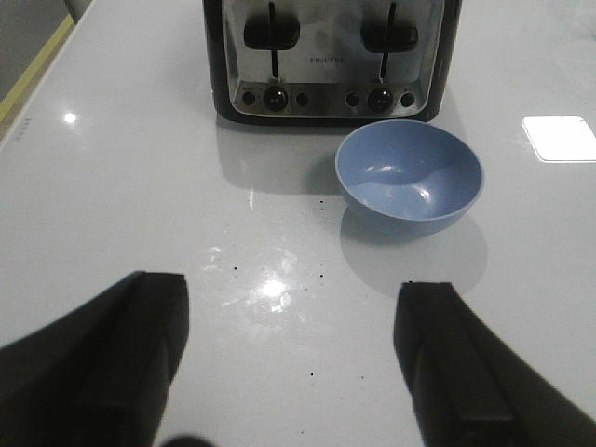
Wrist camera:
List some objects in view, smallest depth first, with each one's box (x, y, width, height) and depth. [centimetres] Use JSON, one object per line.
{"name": "blue bowl", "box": [335, 120, 147, 117], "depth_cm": 47.9}
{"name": "silver black toaster", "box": [203, 0, 258, 126], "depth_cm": 48.1}

